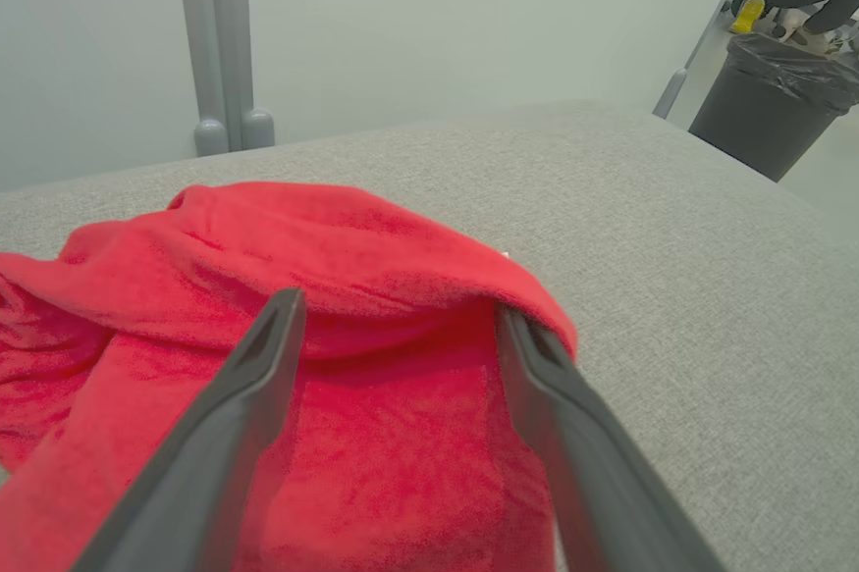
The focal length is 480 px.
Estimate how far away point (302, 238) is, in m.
0.119
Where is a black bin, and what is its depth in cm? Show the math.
Position in the image: (782, 89)
Edge pixels: (721, 72), (823, 131)
Size in the image = sqrt((823 - 721)^2 + (131 - 72)^2) = 118 px
Actual size: about 23.9 cm
Depth = focal length * actual size / size in the image = 480 * 23.9 / 118 = 97.2 cm
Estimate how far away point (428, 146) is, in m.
0.387
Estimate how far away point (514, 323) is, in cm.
9.2
